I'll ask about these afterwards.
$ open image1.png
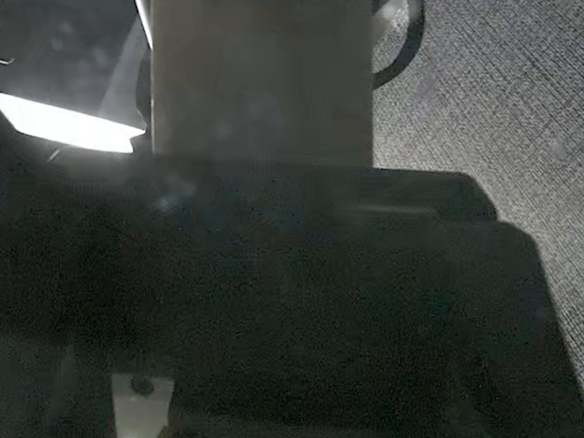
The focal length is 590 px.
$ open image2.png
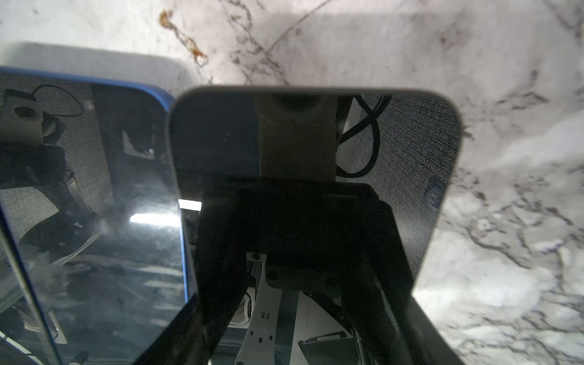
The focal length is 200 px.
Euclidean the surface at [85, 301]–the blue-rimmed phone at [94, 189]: 2 in
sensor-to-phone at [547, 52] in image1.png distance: 8 in
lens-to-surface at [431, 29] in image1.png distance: 8 in
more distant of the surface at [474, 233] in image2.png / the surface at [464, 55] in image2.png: the surface at [474, 233] in image2.png
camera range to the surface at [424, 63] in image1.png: 9 in
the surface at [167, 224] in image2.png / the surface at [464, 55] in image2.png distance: 5 in
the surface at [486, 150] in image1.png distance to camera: 9 in
